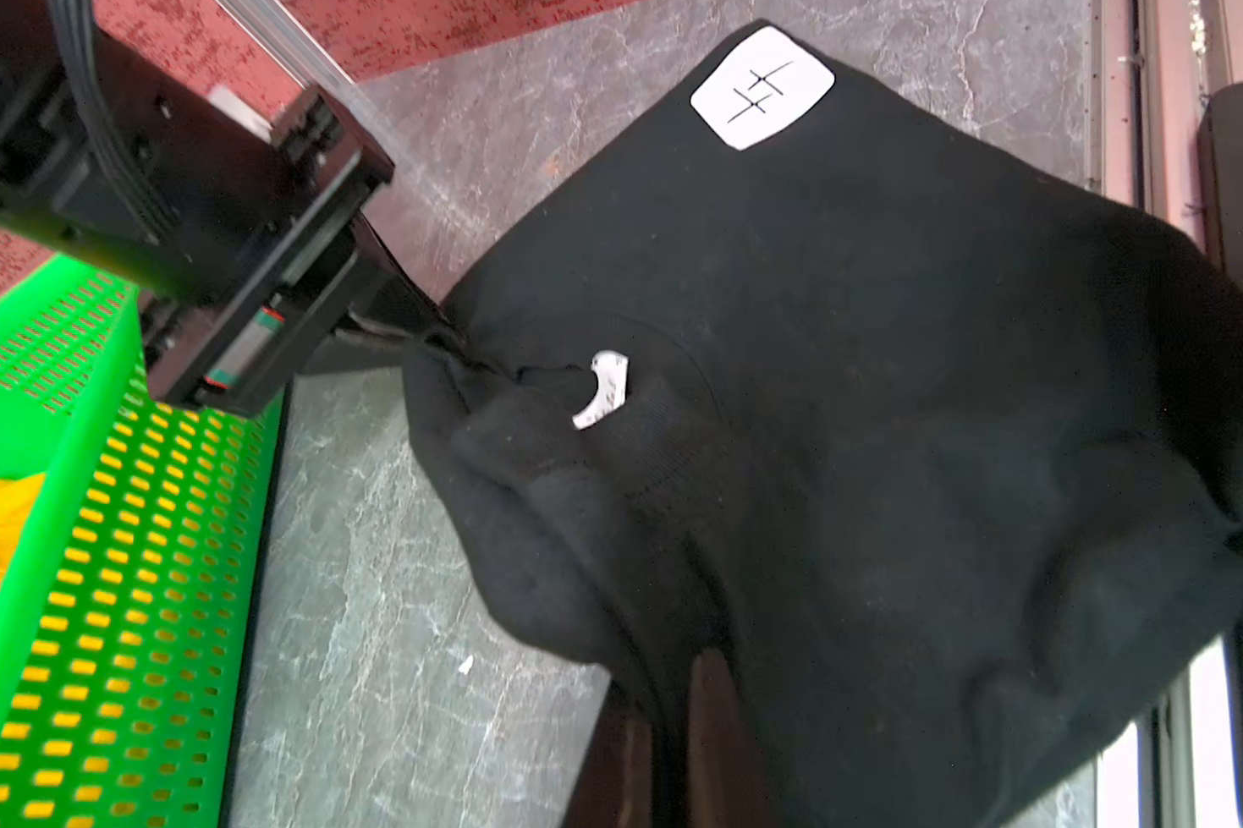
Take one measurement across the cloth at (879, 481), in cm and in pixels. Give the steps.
Actual span ≈ 28.0 cm
Endpoints: (595, 158), (1108, 740)
Apparent span = √((1108 − 595)² + (740 − 158)²) = 776 px
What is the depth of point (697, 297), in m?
0.233
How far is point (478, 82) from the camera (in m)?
0.440
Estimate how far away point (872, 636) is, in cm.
14.7
